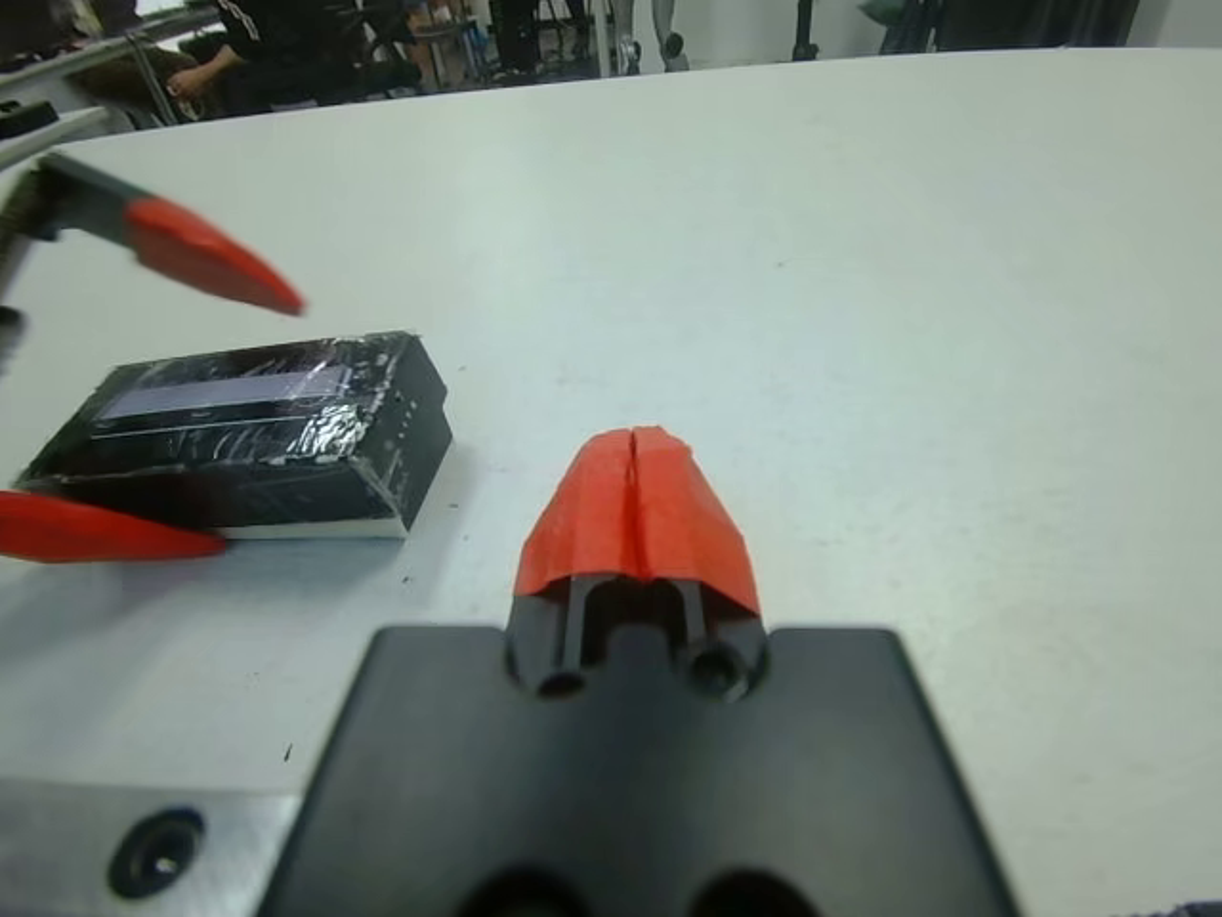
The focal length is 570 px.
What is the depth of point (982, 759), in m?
0.103
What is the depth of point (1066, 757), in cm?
10.2
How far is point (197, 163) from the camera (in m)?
0.387
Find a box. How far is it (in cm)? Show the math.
Pixel: (270, 526)
Edge pixels: (232, 350), (232, 539)
Apparent size = 539 - 350 = 189 px
Real size ≈ 5.4 cm
Depth = focal length * real size / apparent size = 570 * 5.4 / 189 = 16.3 cm
